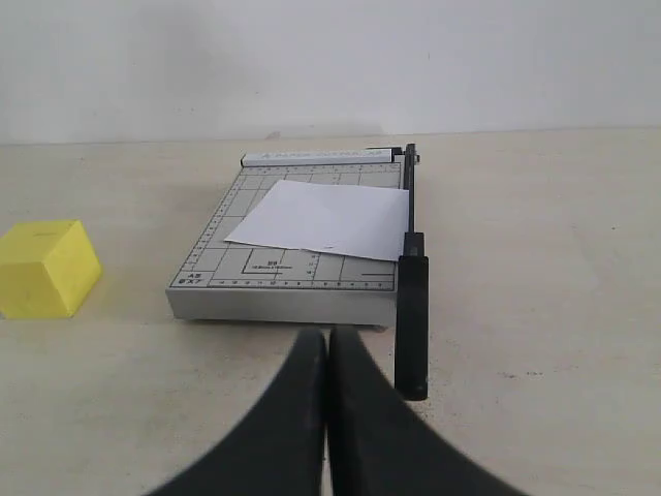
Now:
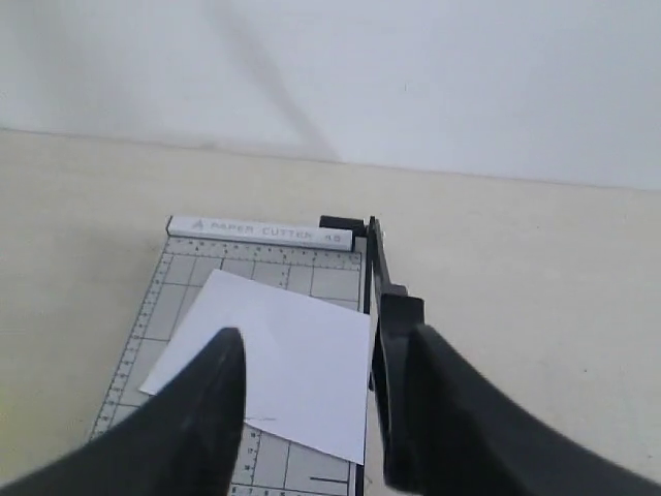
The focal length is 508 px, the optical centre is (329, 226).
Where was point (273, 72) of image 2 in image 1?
[322, 55]
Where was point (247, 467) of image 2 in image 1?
[309, 272]
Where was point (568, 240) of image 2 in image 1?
[590, 158]
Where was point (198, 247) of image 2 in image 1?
[266, 171]
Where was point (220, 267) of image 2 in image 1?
[284, 178]
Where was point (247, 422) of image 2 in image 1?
[308, 249]
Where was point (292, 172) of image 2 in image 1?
[342, 143]
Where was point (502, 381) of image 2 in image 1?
[534, 239]
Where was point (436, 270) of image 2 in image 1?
[469, 184]
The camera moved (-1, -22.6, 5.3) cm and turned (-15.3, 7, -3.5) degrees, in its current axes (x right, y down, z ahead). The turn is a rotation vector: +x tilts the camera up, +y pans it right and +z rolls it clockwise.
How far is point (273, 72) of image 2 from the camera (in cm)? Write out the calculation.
Match in image 1: (322, 55)
Lens distortion: small
With the camera's turn undone = (322, 55) rotated by (15.3, -7, 3.5) degrees = (270, -120)
Shift in y = -120 - 72 = -192 px
Pixels from centre = -120 - 226 = -346 px
Depth = (focal length * move down - pixels from centre * move ahead) / shift = (508 * (-22.6) - (-346) * 5.3) / (-192) = (-11480.8 - (-1833.8)) / (-192) = -9647 / (-192) = 50.2 cm
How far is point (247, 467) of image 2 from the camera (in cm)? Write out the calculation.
Match in image 1: (309, 272)
Lens distortion: small
With the camera's turn undone = (309, 272) rotated by (15.3, -7, 3.5) degrees = (247, 132)
Shift in y = 132 - 467 = -335 px
Pixels from centre = 132 - 226 = -94 px
Depth = (focal length * move down - pixels from centre * move ahead) / shift = (508 * (-22.6) - (-94) * 5.3) / (-335) = (-11480.8 - (-498.2)) / (-335) = -10982.6 / (-335) = 32.8 cm
